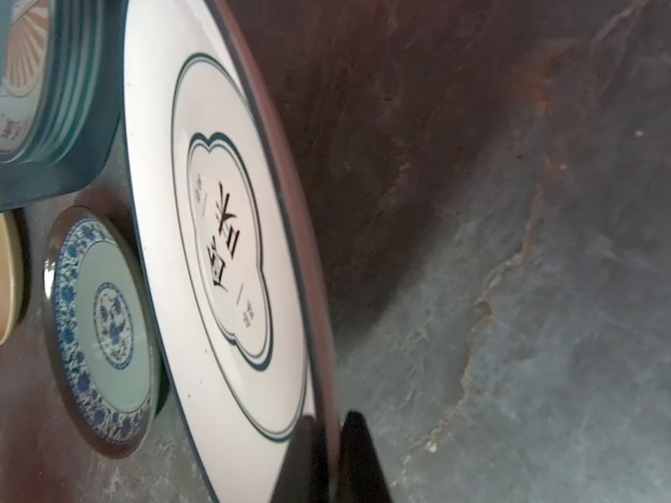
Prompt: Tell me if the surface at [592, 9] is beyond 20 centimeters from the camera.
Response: nope

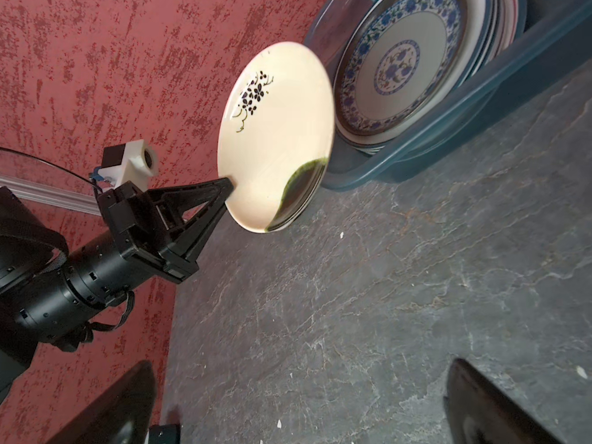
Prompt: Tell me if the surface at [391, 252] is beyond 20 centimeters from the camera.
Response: yep

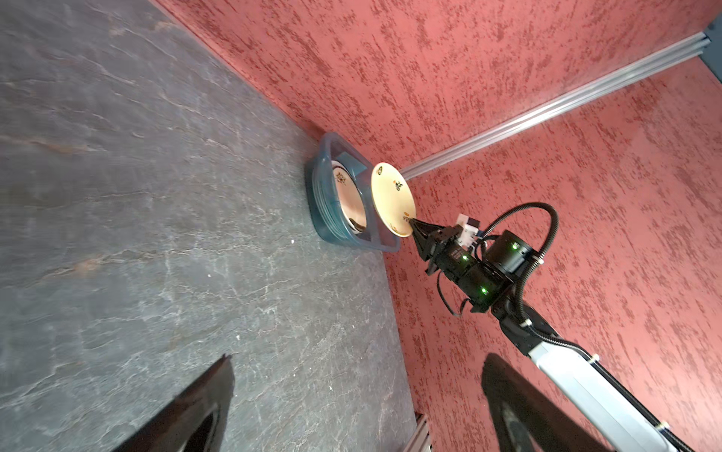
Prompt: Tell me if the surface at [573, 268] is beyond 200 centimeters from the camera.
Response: nope

